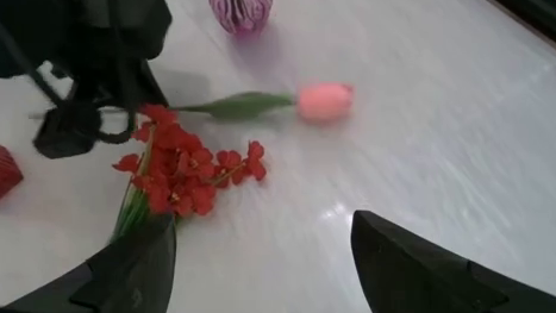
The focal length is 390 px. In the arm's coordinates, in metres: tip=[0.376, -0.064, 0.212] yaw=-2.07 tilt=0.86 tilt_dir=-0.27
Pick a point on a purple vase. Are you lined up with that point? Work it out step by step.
Purple vase: pixel (242, 1)
Spot straight below the gripper: (315, 310)
Offset right in the image ~ -0.040 m
Offset up in the image ~ 0.268 m
Image right, in the arm's axes = (cos(yaw), sin(yaw)) = (cos(-2.07), sin(-2.07)) = (-0.479, -0.878)
Image up, in the arm's axes = (-sin(yaw), cos(yaw)) = (0.878, -0.479)
Move = offset right * image right + offset up * image up = -0.040 * (-0.479, -0.878) + 0.268 * (0.878, -0.479) = (0.254, -0.093) m
Target = tip + move = (0.376, -0.064) + (0.254, -0.093) = (0.630, -0.157) m
Length of the move = sqrt(0.254**2 + (-0.093)**2) = 0.270 m
Lined up (within 0.02 m)? 0.270 >= 0.02, so no
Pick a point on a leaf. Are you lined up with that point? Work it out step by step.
Leaf: pixel (242, 104)
Spot straight below the gripper: (315, 310)
Offset right in the image ~ -0.053 m
Offset up in the image ~ 0.192 m
Image right, in the arm's axes = (cos(yaw), sin(yaw)) = (cos(-2.07), sin(-2.07)) = (-0.479, -0.878)
Image up, in the arm's axes = (-sin(yaw), cos(yaw)) = (0.878, -0.479)
Move = offset right * image right + offset up * image up = -0.053 * (-0.479, -0.878) + 0.192 * (0.878, -0.479) = (0.194, -0.045) m
Target = tip + move = (0.376, -0.064) + (0.194, -0.045) = (0.570, -0.109) m
Length of the move = sqrt(0.194**2 + (-0.045)**2) = 0.199 m
Lined up (within 0.02 m)? 0.199 >= 0.02, so no
